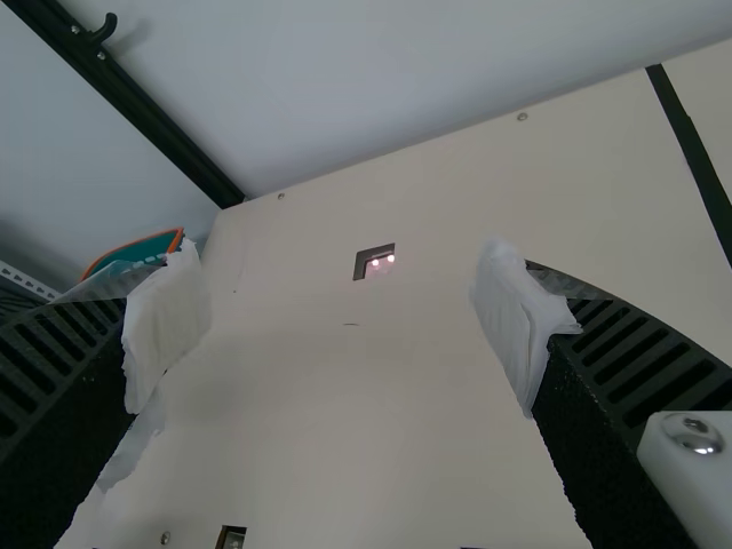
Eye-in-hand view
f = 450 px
Operator: Tell me which of the spot at pixel <643, 128> and the spot at pixel <569, 454> sits nearer to the lens.
Options: the spot at pixel <643, 128> | the spot at pixel <569, 454>
Robot: the spot at pixel <569, 454>
Operator: What's the z-distance of the spot at pixel <80, 421> from the camera?
Options: 7.7 cm | 4.1 cm
Robot: 7.7 cm
Operator: Can you tell if the spot at pixel <220, 407> is more than 30 cm away from the camera?
Options: Yes | No
Robot: Yes
Operator: How far is it from the spot at pixel <221, 39> over to the spot at pixel <220, 407>?
Options: 55.2 cm | 30.7 cm
Robot: 55.2 cm
Operator: Give me the range from the camera to the spot at pixel <366, 352>.
Options: 37.1 cm | 55.1 cm | 25.0 cm | 16.8 cm
Robot: 55.1 cm
Operator: Am I right that the spot at pixel <221, 39> is closer to the camera than the spot at pixel <228, 525>, or not?
Options: No | Yes
Robot: No
